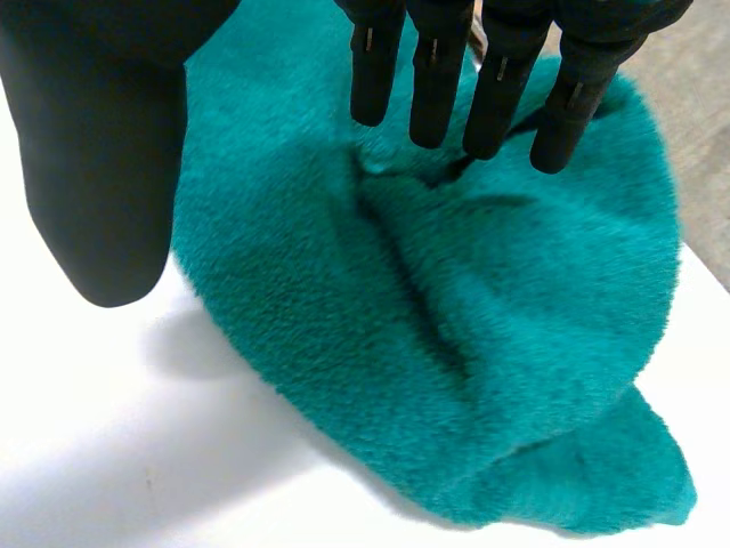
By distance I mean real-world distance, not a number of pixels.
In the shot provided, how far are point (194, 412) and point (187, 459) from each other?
15 millimetres

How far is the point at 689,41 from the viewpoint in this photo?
60.7cm

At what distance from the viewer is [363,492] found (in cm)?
15.9

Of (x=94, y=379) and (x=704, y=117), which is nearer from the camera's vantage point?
(x=94, y=379)

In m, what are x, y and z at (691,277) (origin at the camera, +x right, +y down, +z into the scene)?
(0.386, 0.009, 0.519)

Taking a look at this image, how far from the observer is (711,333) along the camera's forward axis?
432 millimetres

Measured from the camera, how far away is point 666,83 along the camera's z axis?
62.8cm

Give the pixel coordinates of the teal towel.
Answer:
(480,320)

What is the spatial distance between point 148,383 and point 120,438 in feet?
0.063

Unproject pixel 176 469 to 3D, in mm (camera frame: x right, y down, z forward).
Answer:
(-60, 64, 144)

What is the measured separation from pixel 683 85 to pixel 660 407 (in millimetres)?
535

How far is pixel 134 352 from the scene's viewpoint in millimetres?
157

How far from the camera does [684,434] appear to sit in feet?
0.933

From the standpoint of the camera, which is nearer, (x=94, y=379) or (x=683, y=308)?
(x=94, y=379)

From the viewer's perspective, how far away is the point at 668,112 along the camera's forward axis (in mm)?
627

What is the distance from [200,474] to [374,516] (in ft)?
0.200

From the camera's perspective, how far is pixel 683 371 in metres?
0.341
